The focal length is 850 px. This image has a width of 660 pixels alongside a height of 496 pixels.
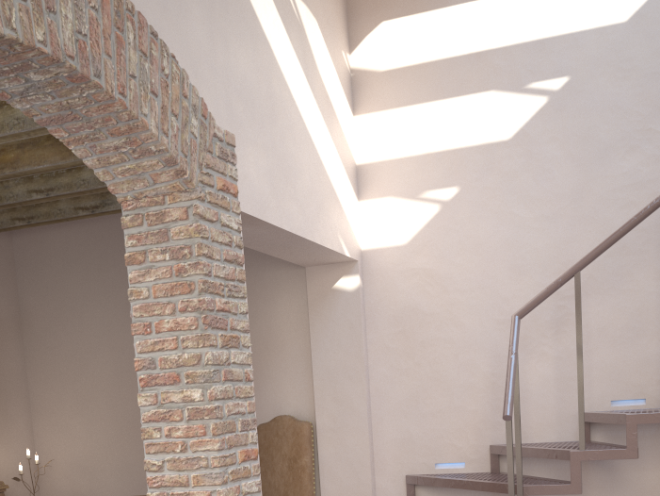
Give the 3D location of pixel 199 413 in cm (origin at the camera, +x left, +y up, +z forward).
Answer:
(59, -72, 381)

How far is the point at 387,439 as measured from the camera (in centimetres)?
586

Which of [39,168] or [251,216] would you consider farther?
[39,168]

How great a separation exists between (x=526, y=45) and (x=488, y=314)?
1.64 meters

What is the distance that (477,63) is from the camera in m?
6.02

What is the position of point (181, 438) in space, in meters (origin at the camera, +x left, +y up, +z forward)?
(0.68, -0.84, 3.83)

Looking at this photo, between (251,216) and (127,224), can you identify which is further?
(251,216)

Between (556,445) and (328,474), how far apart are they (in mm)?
1646

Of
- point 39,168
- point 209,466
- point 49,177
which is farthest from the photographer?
point 49,177

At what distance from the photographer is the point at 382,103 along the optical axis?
20.4 feet

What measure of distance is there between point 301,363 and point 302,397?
0.79 ft

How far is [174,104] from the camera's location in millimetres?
3878

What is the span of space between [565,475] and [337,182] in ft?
7.84

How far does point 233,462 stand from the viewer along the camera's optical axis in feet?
12.7

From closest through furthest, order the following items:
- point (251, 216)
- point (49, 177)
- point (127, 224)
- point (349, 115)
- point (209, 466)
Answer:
point (209, 466), point (127, 224), point (251, 216), point (49, 177), point (349, 115)

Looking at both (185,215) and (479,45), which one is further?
(479,45)

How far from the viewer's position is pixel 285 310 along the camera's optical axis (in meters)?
6.26

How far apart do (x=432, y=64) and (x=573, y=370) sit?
85.8 inches

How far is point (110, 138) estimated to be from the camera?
12.2 ft

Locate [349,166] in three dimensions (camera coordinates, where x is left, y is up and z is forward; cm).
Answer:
(-13, 51, 608)

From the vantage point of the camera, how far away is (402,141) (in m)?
6.13

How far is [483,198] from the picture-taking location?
19.3 feet

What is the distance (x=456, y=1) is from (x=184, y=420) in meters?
3.53
